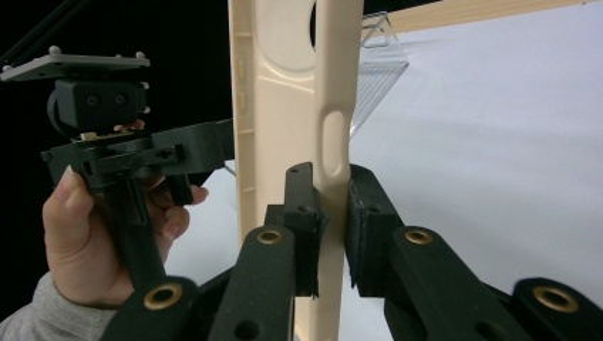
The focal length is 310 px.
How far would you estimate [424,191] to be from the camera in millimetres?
266

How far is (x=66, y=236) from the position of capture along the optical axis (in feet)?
0.62

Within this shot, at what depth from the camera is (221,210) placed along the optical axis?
1.475 ft

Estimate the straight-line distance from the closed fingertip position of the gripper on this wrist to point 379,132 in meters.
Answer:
0.25

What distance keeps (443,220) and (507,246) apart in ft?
0.15

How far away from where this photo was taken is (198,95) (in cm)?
105.5

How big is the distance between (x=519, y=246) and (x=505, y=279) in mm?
24

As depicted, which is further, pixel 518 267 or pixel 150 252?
pixel 150 252

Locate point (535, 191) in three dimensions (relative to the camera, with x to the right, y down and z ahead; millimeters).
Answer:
(162, 15, 212)

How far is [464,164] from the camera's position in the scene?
0.848ft

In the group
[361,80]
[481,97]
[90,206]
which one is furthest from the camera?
[361,80]

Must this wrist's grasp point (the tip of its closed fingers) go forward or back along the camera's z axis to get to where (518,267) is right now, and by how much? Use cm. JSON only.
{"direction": "forward", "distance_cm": 7.9}

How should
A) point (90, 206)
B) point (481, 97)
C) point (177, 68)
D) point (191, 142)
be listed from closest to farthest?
point (191, 142)
point (90, 206)
point (481, 97)
point (177, 68)

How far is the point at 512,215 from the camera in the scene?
0.21 metres

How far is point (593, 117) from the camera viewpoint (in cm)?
21.8

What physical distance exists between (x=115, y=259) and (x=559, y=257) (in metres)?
0.29

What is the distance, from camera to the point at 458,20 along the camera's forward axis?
40.0 centimetres

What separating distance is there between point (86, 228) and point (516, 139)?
1.033 feet

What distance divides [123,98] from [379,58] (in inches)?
13.59

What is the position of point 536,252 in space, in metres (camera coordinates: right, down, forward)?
(0.146, 0.051, 0.190)

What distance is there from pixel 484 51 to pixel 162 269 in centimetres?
37.1

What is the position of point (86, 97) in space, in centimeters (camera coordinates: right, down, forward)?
(-13.8, -4.7, 19.7)

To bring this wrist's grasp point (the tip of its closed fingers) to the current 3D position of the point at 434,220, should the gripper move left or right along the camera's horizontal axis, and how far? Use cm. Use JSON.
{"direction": "right", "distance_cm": 9.7}

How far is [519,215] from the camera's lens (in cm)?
20.9

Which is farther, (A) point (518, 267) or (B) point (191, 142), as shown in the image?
(A) point (518, 267)

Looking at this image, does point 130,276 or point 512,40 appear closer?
point 130,276

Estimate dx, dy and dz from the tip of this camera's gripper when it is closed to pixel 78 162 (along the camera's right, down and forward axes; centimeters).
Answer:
(-13.1, -1.0, 5.6)
